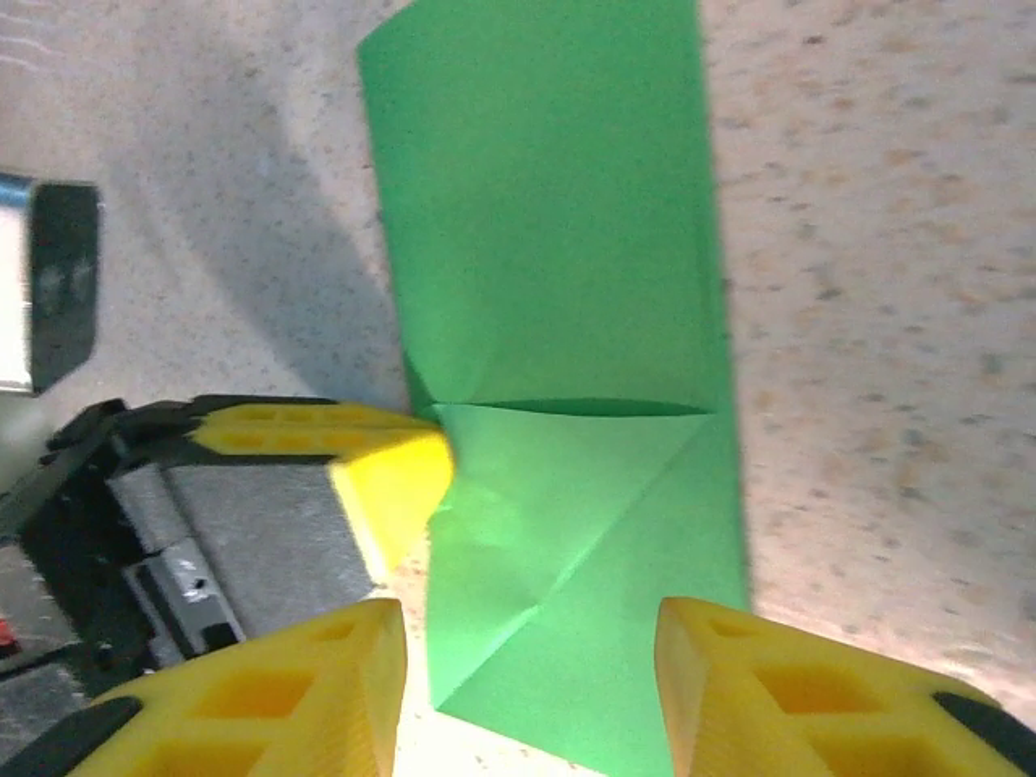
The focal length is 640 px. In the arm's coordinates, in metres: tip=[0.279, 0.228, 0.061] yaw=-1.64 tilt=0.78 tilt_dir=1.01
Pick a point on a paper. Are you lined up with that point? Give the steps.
Paper: pixel (549, 243)
Spot straight below the gripper: (696, 536)
Error right in the picture ≈ -0.037 m
Error up in the picture ≈ 0.063 m
Picture right, in the arm's axes = (cos(yaw), sin(yaw)) = (cos(-1.64), sin(-1.64)) = (-0.069, -0.998)
Picture up, in the arm's axes = (-sin(yaw), cos(yaw)) = (0.998, -0.069)
Move = error right × picture right + error up × picture up = -0.037 × (-0.069, -0.998) + 0.063 × (0.998, -0.069) = (0.065, 0.033) m
New position = tip + move = (0.279, 0.228) + (0.065, 0.033) = (0.344, 0.261) m
Distance to move = √(0.065² + 0.033²) = 0.073 m
Lined up (within 0.02 m)? 0.073 ≥ 0.02, so no
